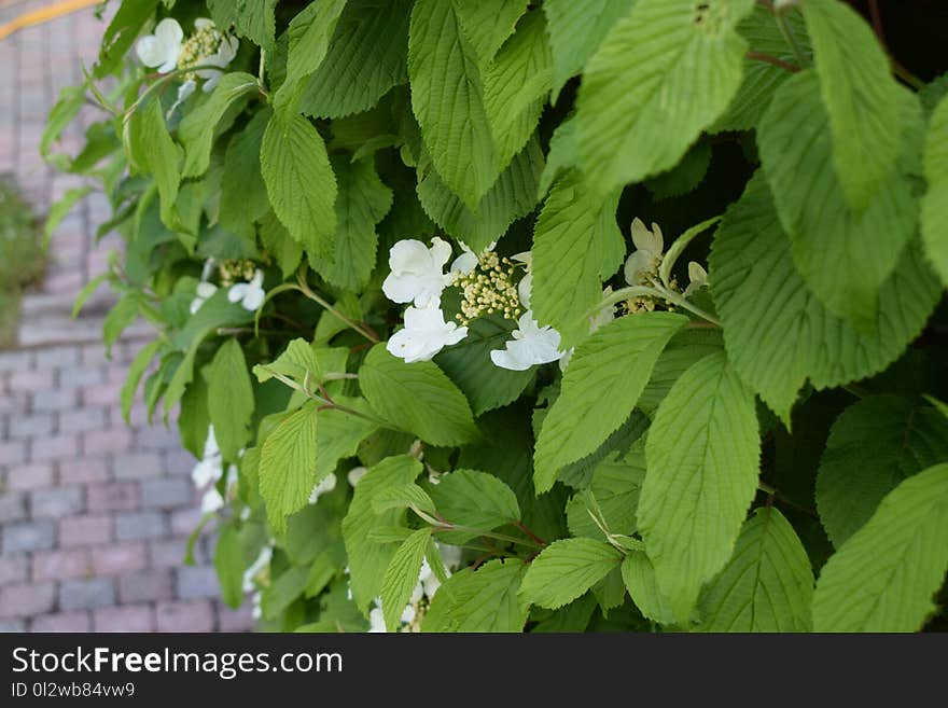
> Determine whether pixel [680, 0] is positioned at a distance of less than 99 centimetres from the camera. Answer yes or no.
yes
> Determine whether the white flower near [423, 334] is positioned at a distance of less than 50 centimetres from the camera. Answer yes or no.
no
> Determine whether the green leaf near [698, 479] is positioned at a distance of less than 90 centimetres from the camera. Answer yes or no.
yes
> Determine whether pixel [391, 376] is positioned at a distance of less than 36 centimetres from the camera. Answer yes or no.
no
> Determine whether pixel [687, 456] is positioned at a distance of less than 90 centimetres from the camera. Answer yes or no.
yes
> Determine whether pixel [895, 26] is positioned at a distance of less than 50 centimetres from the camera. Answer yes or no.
no
